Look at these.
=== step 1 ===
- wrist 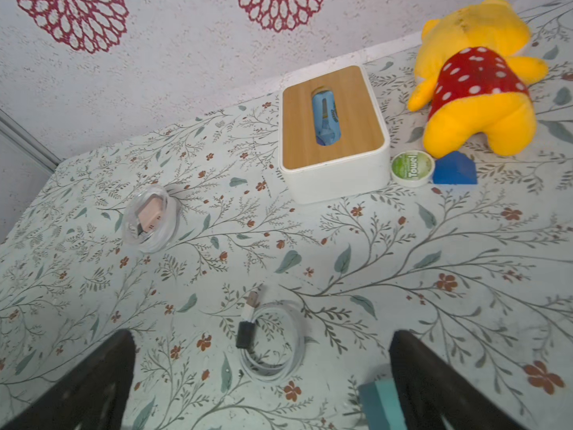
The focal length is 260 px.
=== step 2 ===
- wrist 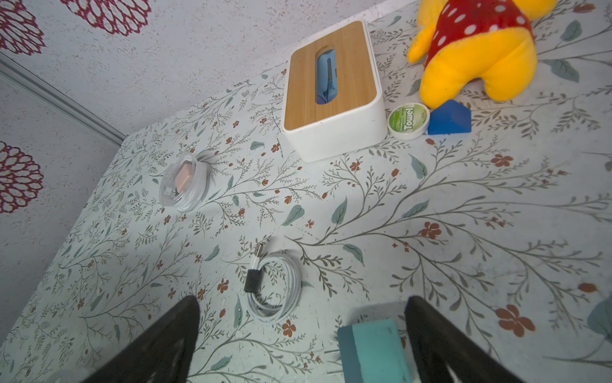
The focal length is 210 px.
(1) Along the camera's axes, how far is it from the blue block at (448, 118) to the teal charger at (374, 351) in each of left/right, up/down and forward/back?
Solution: 10.5 centimeters left, 18.2 centimeters down and 7.3 centimeters back
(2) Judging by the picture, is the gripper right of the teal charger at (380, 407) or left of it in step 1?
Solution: left
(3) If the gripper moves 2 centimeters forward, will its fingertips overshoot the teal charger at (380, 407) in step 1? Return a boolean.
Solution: false
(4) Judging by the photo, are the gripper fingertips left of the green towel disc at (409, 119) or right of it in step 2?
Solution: left
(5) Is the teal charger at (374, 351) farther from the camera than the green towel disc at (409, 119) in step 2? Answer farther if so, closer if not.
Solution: closer
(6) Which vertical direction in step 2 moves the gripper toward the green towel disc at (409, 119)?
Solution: up
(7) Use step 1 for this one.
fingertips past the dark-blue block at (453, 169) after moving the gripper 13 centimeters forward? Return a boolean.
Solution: false
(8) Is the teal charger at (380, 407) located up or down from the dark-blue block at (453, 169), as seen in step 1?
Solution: down
